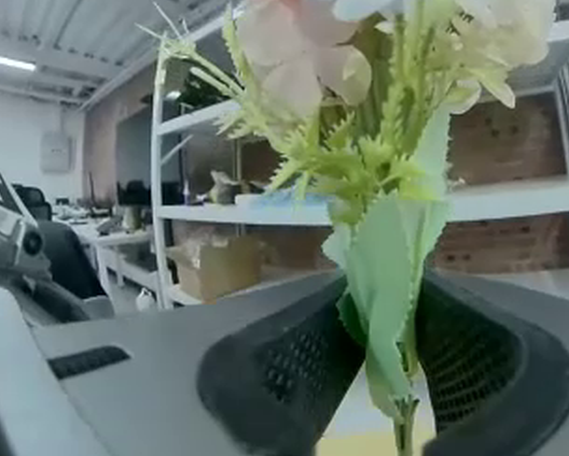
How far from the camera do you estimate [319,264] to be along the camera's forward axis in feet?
5.734

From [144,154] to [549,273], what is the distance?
259.5cm

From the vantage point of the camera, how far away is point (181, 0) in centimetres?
231.6

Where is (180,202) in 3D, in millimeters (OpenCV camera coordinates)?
(-640, -132, 1833)

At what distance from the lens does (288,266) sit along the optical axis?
6.266 ft

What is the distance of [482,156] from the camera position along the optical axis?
3.403 feet

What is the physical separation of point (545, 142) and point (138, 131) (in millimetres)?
2680

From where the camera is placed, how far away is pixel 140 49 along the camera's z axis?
124.73 inches

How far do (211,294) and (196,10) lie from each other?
7.517ft

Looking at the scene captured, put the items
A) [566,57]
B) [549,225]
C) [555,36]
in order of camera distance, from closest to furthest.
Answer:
[555,36] → [566,57] → [549,225]

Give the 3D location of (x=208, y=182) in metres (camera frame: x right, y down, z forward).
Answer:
(-0.602, -0.333, 2.312)

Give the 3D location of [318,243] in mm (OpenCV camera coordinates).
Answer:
(193, 96, 1736)

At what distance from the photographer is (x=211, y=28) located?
1.161 metres

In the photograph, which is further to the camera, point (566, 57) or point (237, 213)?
point (237, 213)

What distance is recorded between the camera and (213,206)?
1.308m

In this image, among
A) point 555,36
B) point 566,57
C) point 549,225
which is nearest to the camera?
point 555,36

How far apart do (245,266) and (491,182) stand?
1271 mm

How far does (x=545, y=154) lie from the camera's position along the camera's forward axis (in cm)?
84.5

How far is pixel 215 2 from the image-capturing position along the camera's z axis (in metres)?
1.957

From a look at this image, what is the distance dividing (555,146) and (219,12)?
2610 mm

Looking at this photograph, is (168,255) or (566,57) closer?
(566,57)

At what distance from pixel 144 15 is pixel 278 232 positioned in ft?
8.764
